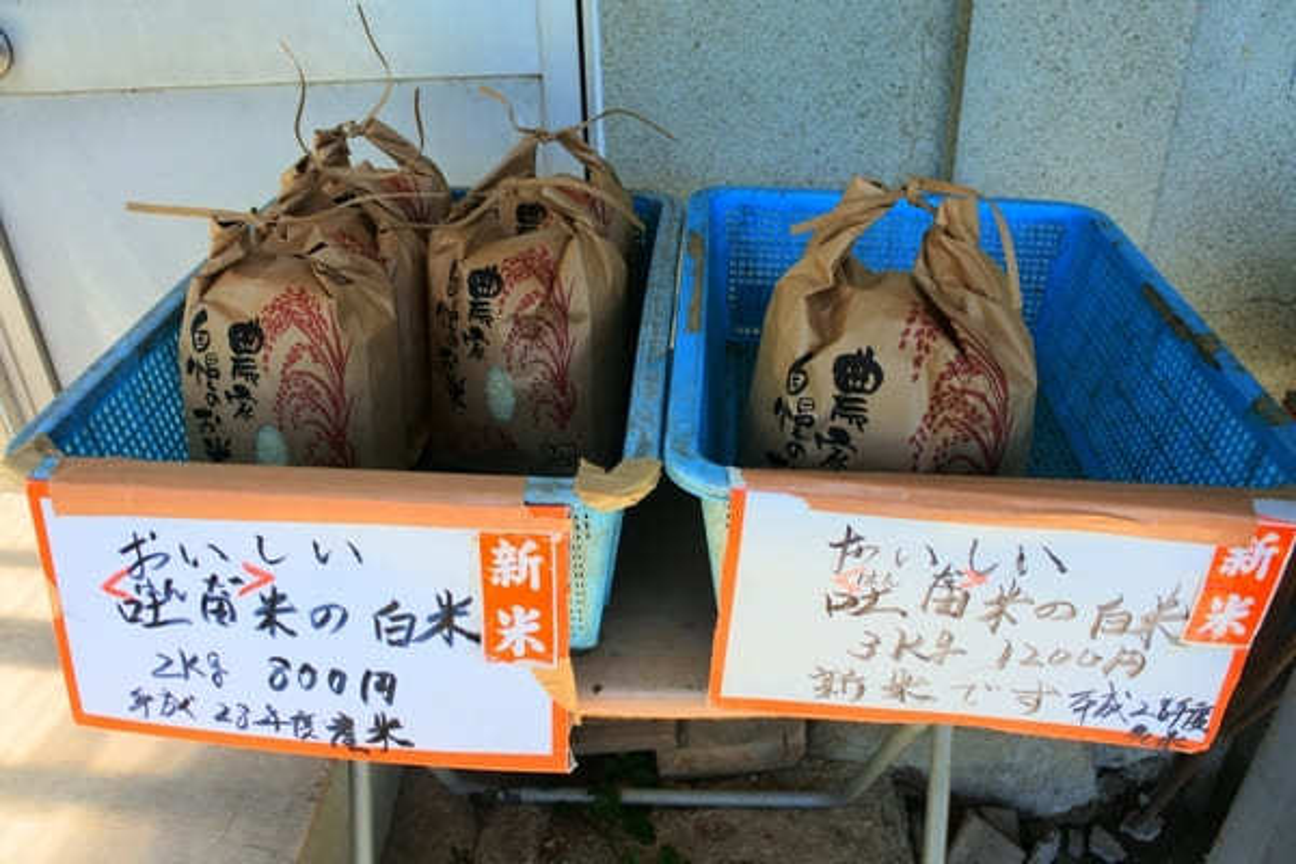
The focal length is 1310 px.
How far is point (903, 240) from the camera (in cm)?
130.6
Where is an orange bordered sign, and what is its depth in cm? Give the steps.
Pixel: (307, 612)
Opposite edges: (48, 569), (567, 651)
Apparent size = √((567 - 48)² + (651 - 569)²) = 525 px
Real size ≈ 36.0 cm
Distance from the camera = focal length × real size / apparent size = 1310 × 36.0 / 525 = 89.8 cm
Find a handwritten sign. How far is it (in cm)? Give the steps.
Pixel: (988, 623)
Opposite edges: (720, 610), (1251, 636)
Apparent size = √((1251 - 720)² + (636 - 610)²) = 532 px
Real size ≈ 36.0 cm
Distance from the camera = focal length × real size / apparent size = 1310 × 36.0 / 532 = 88.6 cm
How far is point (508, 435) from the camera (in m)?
1.114
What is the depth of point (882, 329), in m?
0.974
